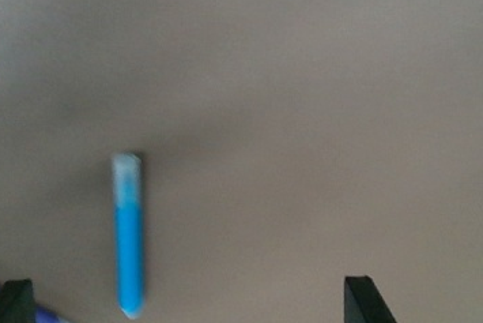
How much lateral travel brings the tool tip in line with the blue marker at <127, 162> in millimeters?
Answer:
left by 50 mm
How far does the hand have to reach forward to get level with the blue marker at <127, 162> in millimeters?
Answer:
174 mm
